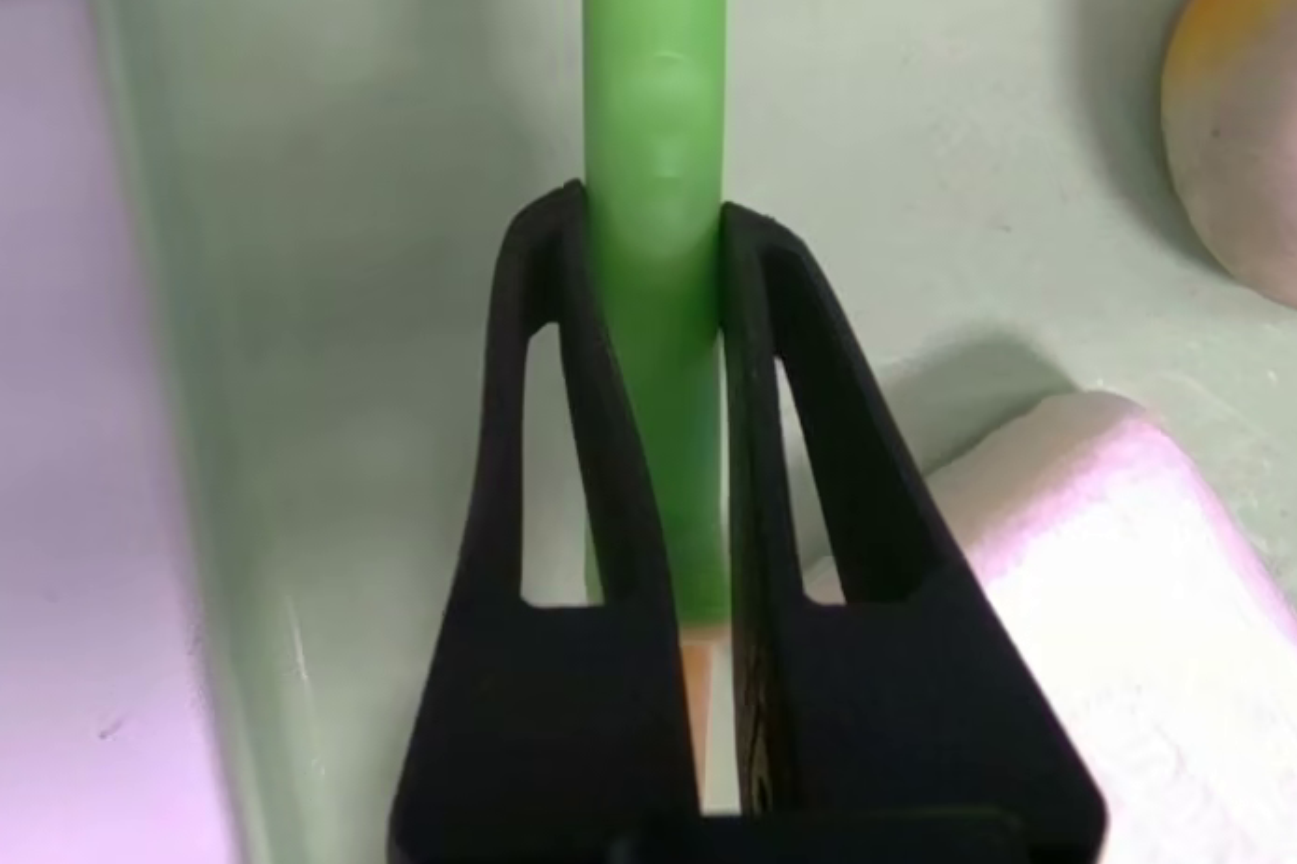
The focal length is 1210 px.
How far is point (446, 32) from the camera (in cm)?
16.5
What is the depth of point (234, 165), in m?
0.166
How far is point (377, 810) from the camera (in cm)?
17.5
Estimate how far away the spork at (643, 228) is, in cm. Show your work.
Real size ≈ 1.5 cm
Opposite edges: (589, 229), (716, 228)
Size in the image = √((716 - 589)² + (229 - 228)²) = 127 px
Depth = focal length × real size / size in the image = 1210 × 1.5 / 127 = 14.3 cm
